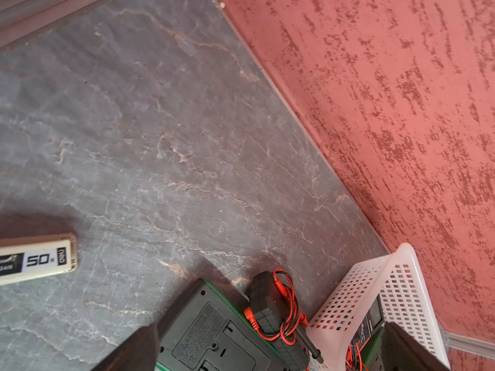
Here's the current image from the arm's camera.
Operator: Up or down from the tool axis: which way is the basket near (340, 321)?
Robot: down
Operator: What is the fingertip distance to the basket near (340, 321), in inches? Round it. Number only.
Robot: 11
